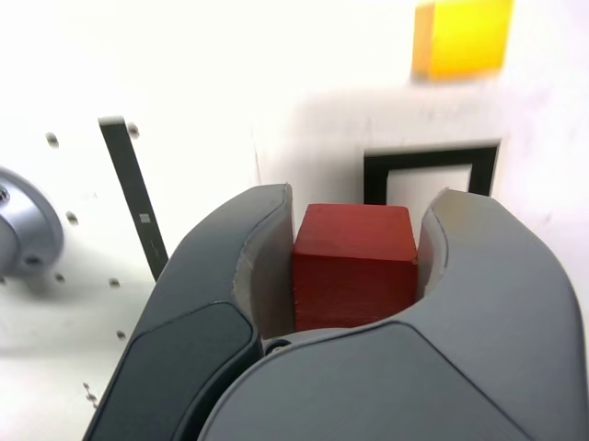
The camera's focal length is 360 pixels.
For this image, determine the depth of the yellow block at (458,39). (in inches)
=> Roughly 7.6 inches.
